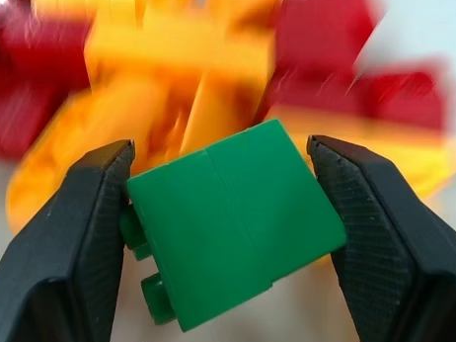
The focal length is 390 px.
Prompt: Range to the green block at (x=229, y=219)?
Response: About 3.1 in.

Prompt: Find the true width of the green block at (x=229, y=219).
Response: About 1.5 in.

